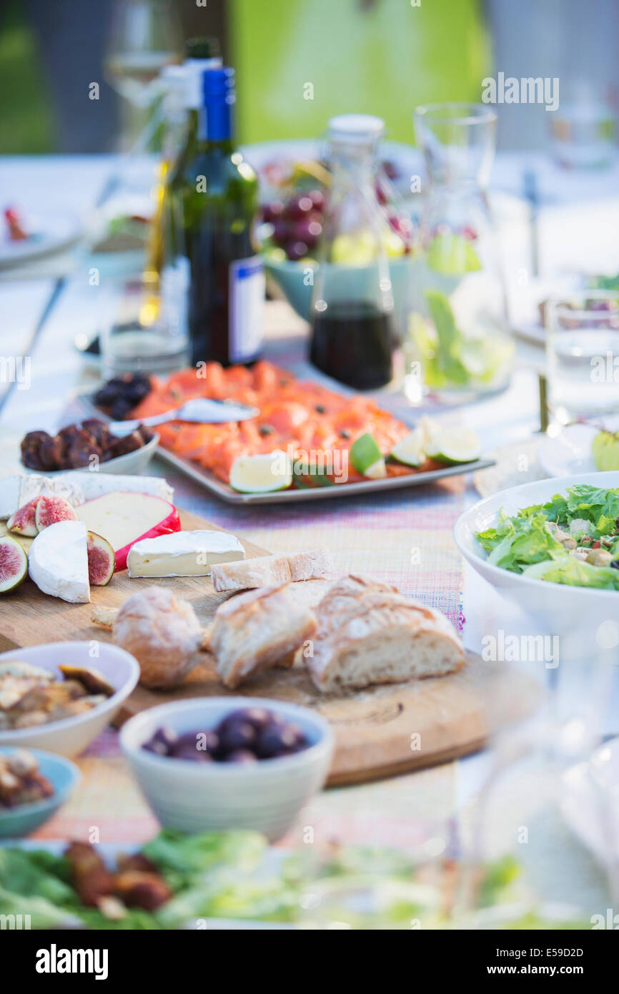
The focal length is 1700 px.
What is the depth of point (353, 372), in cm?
168.0
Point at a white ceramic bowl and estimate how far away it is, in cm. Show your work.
Position in the image: (226, 780)
Endpoints: (129, 761), (325, 776)
Span in the image = √((325 − 129)² + (776 − 761)²) = 197 px
Physical span ≈ 11.4 cm
Depth = focal length × physical span ÷ span in the image = 1700 × 11.4 ÷ 197 = 98.4 cm
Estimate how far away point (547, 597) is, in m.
1.13
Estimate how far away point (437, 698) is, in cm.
111.3
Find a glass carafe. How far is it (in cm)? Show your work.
Position in the image: (456, 264)
Endpoints: (456, 104), (456, 402)
Span in the image = 402 − 104 = 298 px
Physical span ≈ 28.8 cm
Depth = focal length × physical span ÷ span in the image = 1700 × 28.8 ÷ 298 = 164.3 cm
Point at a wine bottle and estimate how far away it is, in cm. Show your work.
Position in the image: (221, 234)
Endpoints: (214, 69), (226, 362)
Span in the image = √((226 − 214)² + (362 − 69)²) = 293 px
Physical span ≈ 28.6 cm
Depth = focal length × physical span ÷ span in the image = 1700 × 28.6 ÷ 293 = 165.9 cm
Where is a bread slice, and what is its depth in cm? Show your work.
Position in the image: (379, 637)
Endpoints: (315, 635), (460, 643)
Span in the image = √((460 − 315)² + (643 − 635)²) = 145 px
Physical span ≈ 9.6 cm
Depth = focal length × physical span ÷ span in the image = 1700 × 9.6 ÷ 145 = 112.6 cm
